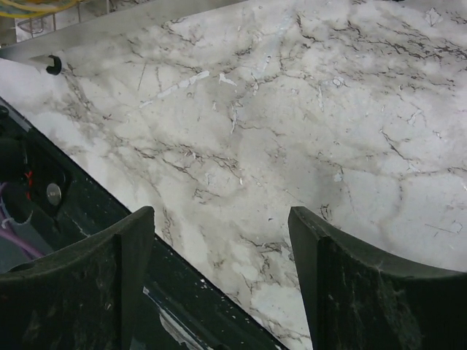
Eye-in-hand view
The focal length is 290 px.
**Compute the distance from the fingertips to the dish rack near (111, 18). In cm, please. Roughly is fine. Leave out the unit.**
18

